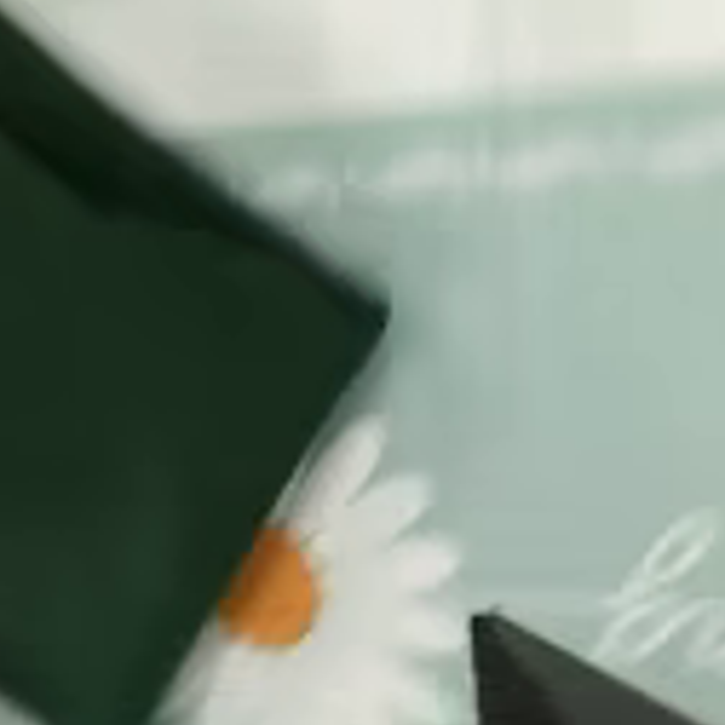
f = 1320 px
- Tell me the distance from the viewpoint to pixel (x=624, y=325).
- roughly 13.3 inches
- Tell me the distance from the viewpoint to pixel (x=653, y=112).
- roughly 13.1 inches
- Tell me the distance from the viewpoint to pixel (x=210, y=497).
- roughly 15.0 inches
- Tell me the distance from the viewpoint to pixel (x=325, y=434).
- roughly 14.7 inches
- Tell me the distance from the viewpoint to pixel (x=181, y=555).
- roughly 15.2 inches
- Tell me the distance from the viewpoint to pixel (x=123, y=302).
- roughly 14.9 inches
